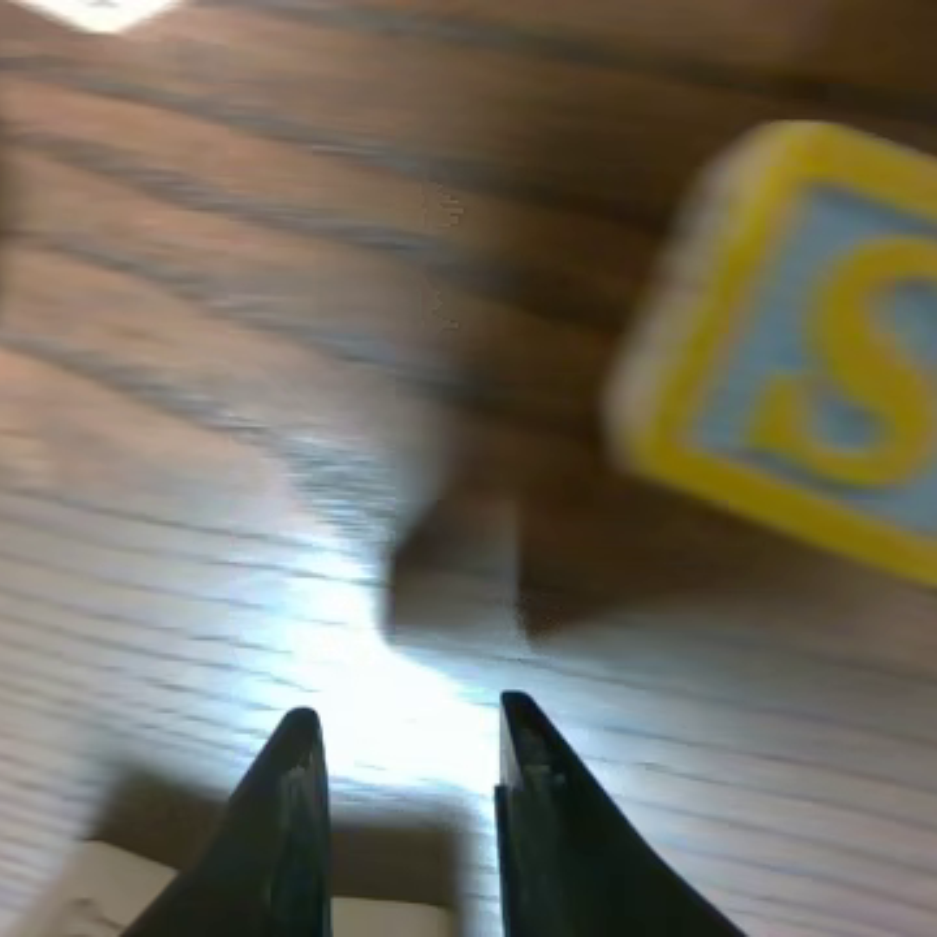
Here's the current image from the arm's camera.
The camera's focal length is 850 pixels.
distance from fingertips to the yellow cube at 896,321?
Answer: 6.8 cm
